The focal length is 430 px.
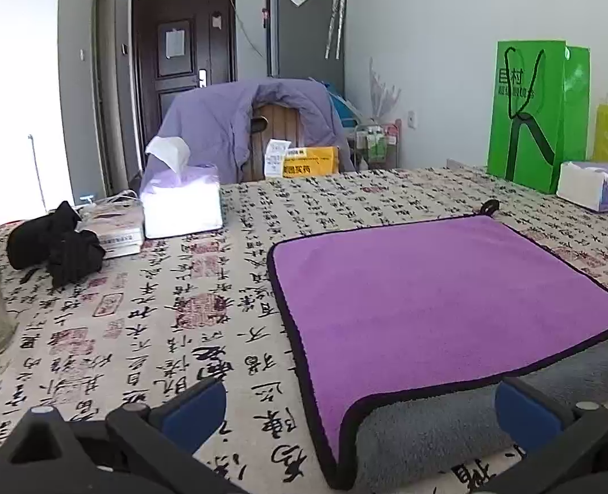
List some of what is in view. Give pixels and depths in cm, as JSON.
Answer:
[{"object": "tissue box", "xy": [182, 197], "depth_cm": 50.9}, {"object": "black cloth", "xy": [54, 243], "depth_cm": 42.0}, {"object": "purple towel", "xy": [432, 297], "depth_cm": 33.8}, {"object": "green bag", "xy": [537, 115], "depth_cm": 63.4}, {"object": "tissue pack", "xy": [603, 186], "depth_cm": 51.7}]

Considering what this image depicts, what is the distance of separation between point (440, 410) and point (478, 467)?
0.037 metres

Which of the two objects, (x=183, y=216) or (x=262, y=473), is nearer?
(x=262, y=473)

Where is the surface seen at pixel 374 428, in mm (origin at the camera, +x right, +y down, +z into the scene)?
(32, 87, 190)

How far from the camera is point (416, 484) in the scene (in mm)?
178

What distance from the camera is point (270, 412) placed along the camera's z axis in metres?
0.234

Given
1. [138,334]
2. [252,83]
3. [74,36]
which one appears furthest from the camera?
[74,36]

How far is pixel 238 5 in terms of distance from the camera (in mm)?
4279

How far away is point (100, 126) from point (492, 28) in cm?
330.8

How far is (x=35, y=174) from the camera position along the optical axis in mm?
2445

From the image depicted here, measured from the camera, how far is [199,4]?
165.62 inches

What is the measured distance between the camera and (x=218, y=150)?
3.588ft

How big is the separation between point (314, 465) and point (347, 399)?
0.164 ft

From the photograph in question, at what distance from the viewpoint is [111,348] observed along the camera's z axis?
0.304 meters

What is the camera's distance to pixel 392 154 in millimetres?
2273

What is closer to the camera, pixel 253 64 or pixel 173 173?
pixel 173 173

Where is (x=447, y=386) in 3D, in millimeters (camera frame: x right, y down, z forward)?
(81, 80, 224)

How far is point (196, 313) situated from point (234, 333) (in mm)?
50
